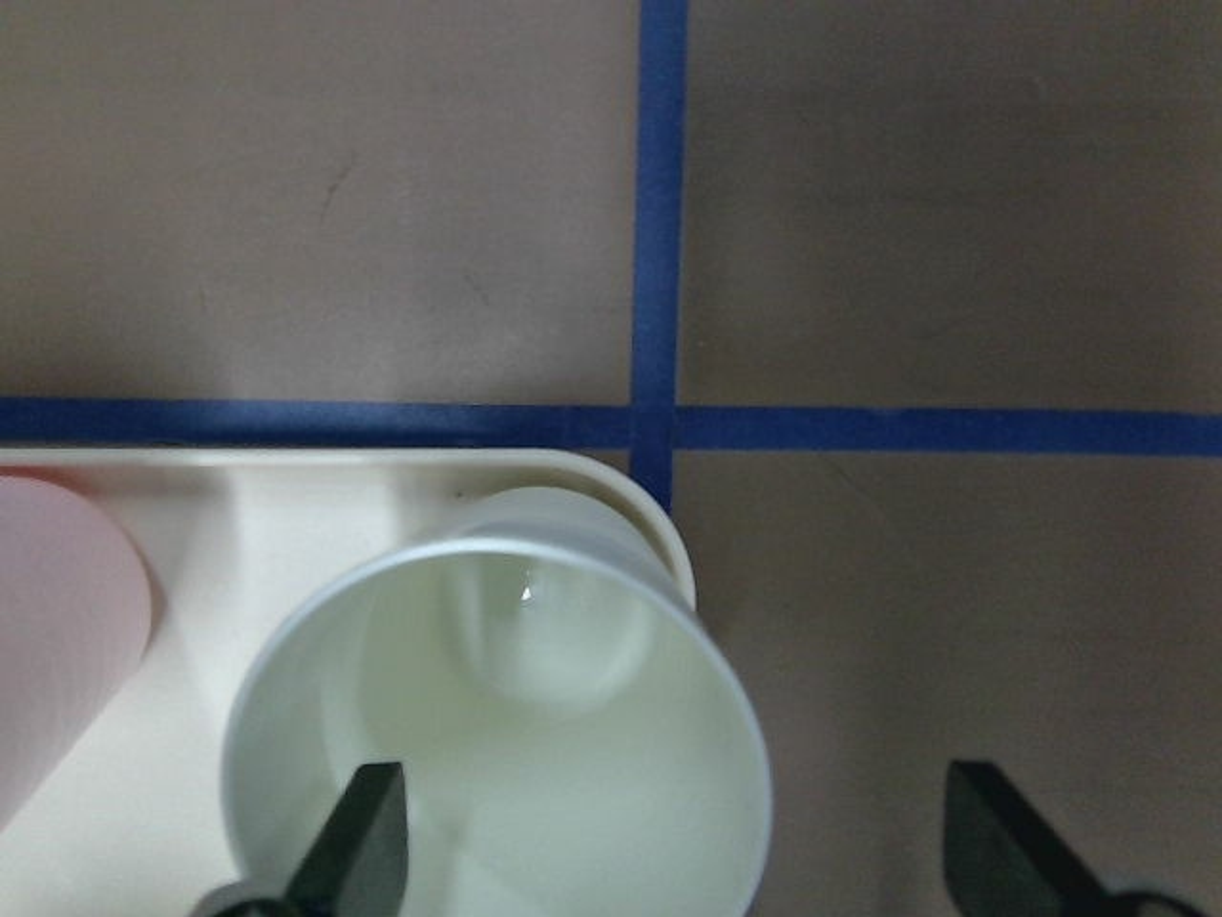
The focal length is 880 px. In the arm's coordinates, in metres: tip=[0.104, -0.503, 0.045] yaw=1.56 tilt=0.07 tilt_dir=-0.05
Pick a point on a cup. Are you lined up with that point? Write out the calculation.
Cup: at (497, 746)
Going straight down, the gripper lands at: (684, 779)
Offset right in the picture: about -0.038 m
Offset up in the picture: about -0.007 m, after correcting for the viewing angle (in raw pixels, the point is above the landing spot)
Picture right, in the arm's axes = (cos(yaw), sin(yaw)) = (cos(1.56), sin(1.56)) = (0.011, 1.000)
Picture up, in the arm's axes = (-sin(yaw), cos(yaw)) = (-1.000, 0.011)
Move = offset right * picture right + offset up * picture up = -0.038 * (0.011, 1.000) + (-0.007) * (-1.000, 0.011) = (0.007, -0.038) m
New position = tip + move = (0.104, -0.503) + (0.007, -0.038) = (0.111, -0.541) m
Length of the move = sqrt(0.007^2 + (-0.038)^2) = 0.039 m
Lined up (within 0.02 m)? 0.039 >= 0.02, so no
